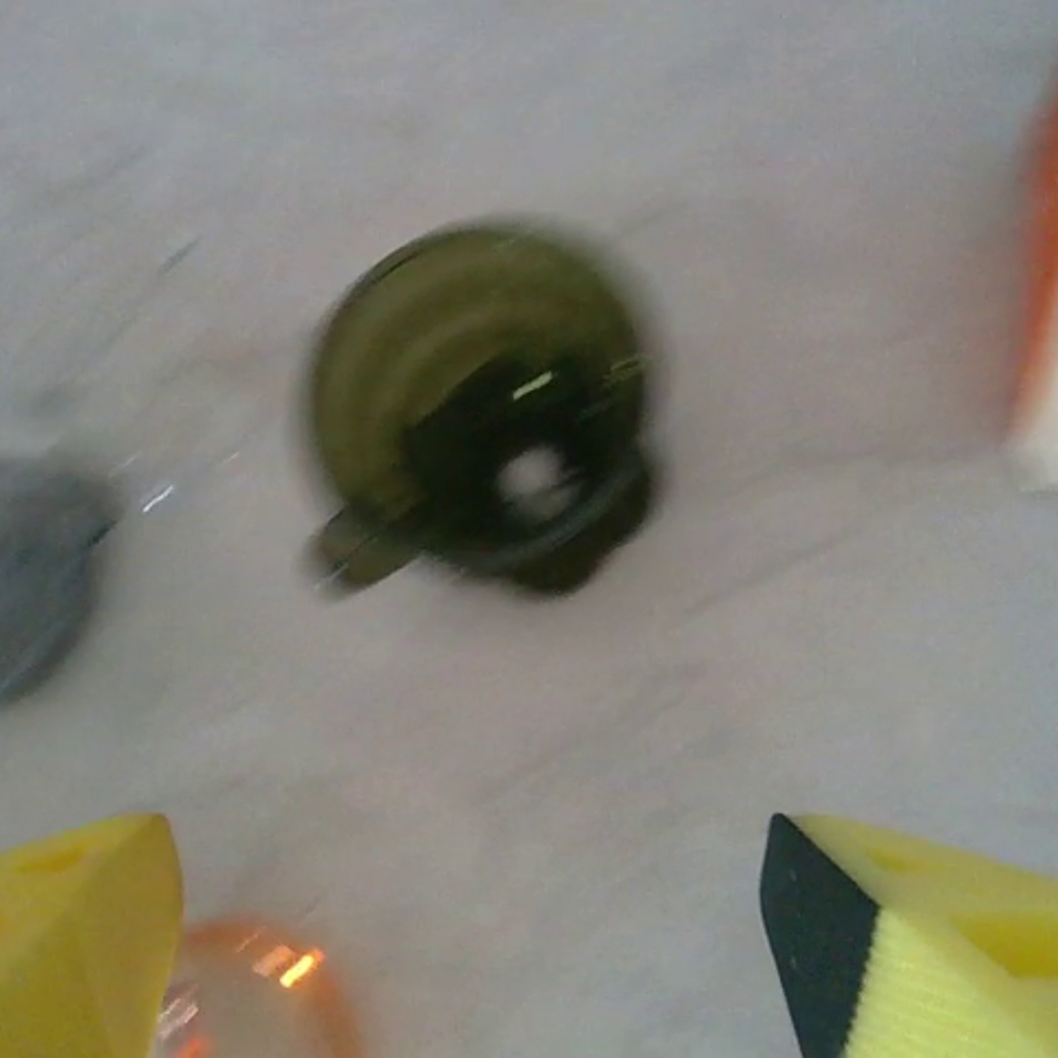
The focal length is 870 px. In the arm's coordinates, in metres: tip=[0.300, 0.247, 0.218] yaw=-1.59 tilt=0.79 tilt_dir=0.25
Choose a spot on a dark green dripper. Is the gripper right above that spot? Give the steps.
Dark green dripper: pixel (481, 362)
Going straight down, the gripper lands at: (636, 812)
Gap right in the image ≈ -0.037 m
Gap up in the image ≈ 0.145 m
Image right, in the arm's axes = (cos(yaw), sin(yaw)) = (cos(-1.59), sin(-1.59)) = (-0.019, -1.000)
Image up, in the arm's axes = (-sin(yaw), cos(yaw)) = (1.000, -0.019)
Move = gap right * image right + gap up * image up = -0.037 * (-0.019, -1.000) + 0.145 * (1.000, -0.019) = (0.146, 0.034) m
Goal = tip + move = (0.300, 0.247) + (0.146, 0.034) = (0.446, 0.281) m
Length of the move = sqrt(0.146^2 + 0.034^2) = 0.150 m
Lined up (within 0.02 m)? 0.150 >= 0.02, so no
